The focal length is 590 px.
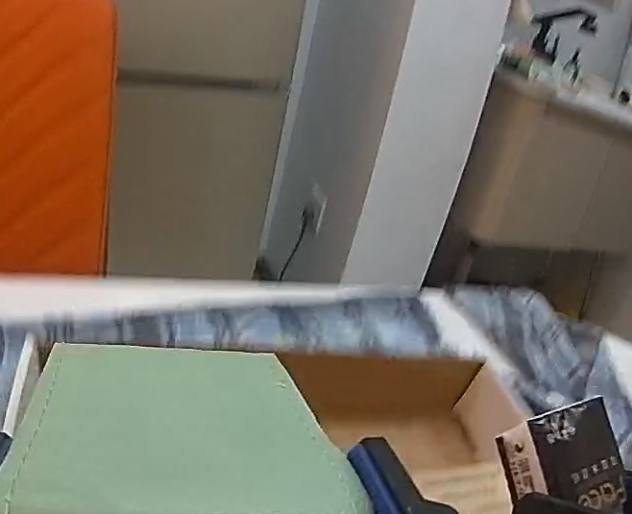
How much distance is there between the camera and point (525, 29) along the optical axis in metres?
1.664

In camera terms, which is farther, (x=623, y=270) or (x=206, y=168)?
(x=623, y=270)

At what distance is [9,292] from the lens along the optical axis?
0.330 meters

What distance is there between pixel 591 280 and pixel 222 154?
162.9 cm

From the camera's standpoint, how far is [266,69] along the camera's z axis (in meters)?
0.971

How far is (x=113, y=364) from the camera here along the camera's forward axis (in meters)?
0.142

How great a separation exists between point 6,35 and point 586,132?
1.360 metres

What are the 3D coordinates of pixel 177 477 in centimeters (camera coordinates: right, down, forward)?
(-2.5, 4.1, 10.2)

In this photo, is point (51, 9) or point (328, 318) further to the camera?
point (51, 9)

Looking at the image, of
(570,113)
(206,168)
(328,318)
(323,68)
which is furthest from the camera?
(323,68)

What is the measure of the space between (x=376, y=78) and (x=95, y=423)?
3.936ft

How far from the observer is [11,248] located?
1.595 feet

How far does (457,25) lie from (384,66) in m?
0.183

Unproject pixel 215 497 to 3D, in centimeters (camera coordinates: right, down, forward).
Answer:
(-1.7, 4.3, 9.9)

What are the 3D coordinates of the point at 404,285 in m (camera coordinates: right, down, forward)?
(0.223, 0.069, 1.459)

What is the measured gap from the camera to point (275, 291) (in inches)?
16.05

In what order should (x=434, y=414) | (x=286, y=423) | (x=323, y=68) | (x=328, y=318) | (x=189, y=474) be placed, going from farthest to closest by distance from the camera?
(x=323, y=68)
(x=328, y=318)
(x=434, y=414)
(x=286, y=423)
(x=189, y=474)

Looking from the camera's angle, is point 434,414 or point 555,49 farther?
point 555,49

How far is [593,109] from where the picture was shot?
4.456 feet

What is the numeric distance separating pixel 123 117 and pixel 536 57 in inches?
37.60

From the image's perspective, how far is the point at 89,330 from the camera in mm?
319

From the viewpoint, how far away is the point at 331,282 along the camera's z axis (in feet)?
4.625

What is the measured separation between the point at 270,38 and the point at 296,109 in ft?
2.175
